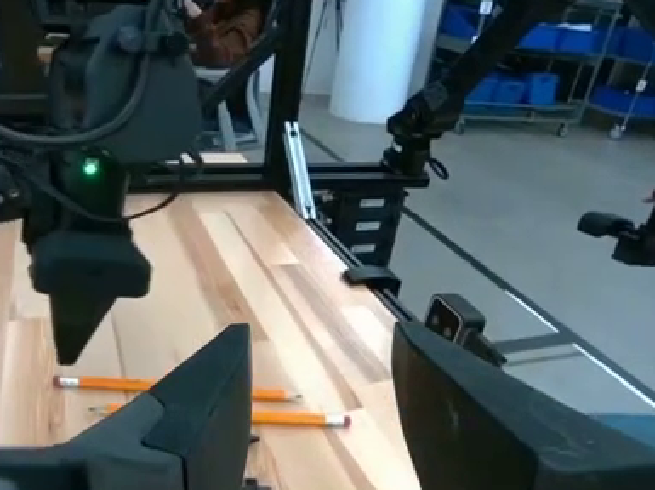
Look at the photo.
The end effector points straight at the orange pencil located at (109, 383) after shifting 0.140 m left and 0.184 m down.
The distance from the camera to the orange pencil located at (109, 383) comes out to 0.423 m.
